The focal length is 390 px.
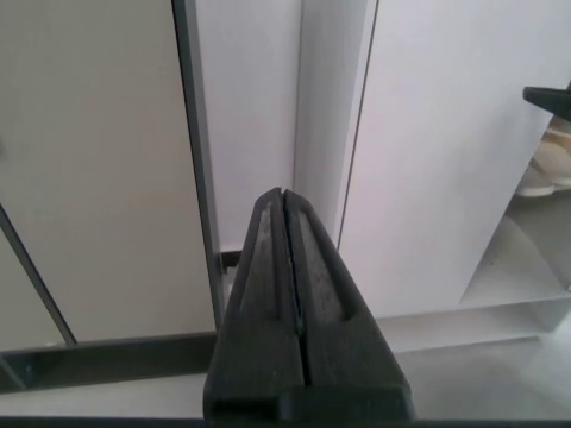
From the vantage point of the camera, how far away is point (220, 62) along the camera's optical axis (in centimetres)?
63.2

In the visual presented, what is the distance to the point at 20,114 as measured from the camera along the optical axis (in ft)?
1.174

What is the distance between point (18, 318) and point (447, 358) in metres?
0.736

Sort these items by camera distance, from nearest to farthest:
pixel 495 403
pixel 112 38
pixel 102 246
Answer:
pixel 112 38 → pixel 102 246 → pixel 495 403

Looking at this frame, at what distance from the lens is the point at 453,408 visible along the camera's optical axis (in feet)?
2.252

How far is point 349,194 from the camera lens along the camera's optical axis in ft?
1.695

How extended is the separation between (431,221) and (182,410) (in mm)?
506

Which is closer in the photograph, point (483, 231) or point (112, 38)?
point (112, 38)

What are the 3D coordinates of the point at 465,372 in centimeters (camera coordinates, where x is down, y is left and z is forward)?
(29.2, -32.9, 73.6)

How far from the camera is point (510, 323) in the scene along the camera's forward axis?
31.51 inches

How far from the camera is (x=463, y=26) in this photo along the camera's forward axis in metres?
0.408

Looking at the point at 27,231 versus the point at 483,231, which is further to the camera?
the point at 483,231

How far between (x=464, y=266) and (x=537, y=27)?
0.366 m

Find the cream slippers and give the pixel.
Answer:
(556, 161)

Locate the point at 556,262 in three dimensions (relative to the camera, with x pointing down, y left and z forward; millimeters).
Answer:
(92, -510, 776)

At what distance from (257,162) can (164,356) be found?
400 millimetres

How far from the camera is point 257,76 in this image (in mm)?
661

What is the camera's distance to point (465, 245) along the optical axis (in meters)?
0.629
